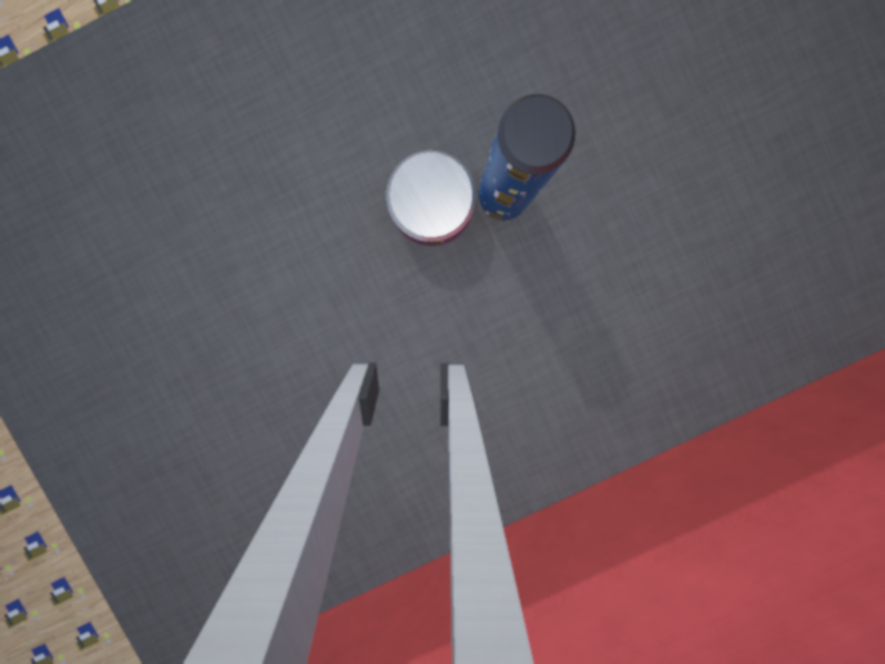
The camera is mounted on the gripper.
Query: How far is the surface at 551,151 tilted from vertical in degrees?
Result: 90
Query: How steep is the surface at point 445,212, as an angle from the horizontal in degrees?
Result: 0
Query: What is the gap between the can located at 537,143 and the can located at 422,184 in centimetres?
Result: 0.6
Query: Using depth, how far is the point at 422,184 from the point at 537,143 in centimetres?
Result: 12.9
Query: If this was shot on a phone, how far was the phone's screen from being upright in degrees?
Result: 87
